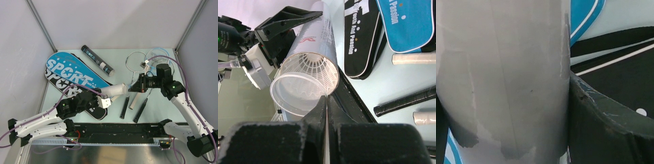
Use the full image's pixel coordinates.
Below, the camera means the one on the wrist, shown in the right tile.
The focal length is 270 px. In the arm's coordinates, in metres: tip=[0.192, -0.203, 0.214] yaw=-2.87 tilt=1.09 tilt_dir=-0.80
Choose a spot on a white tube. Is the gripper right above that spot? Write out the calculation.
White tube: pixel (490, 13)
Spot straight below the gripper: (627, 59)
Offset right in the image ≈ 0.048 m, after correcting for the viewing angle (in raw pixels, the point is left of the landing spot)
Offset up in the image ≈ 0.025 m
Image right, in the arm's axes = (cos(yaw), sin(yaw)) = (cos(-2.87), sin(-2.87)) = (-0.963, -0.268)
Image up, in the arm's axes = (-sin(yaw), cos(yaw)) = (0.268, -0.963)
Move = offset right · image right + offset up · image up = 0.048 · (-0.963, -0.268) + 0.025 · (0.268, -0.963) = (-0.040, -0.037) m
Target = tip + move = (0.192, -0.203) + (-0.040, -0.037) = (0.152, -0.240) m
Length of the move = √((-0.040)² + (-0.037)²) = 0.054 m
Lined up (within 0.02 m)? 0.054 ≥ 0.02, so no
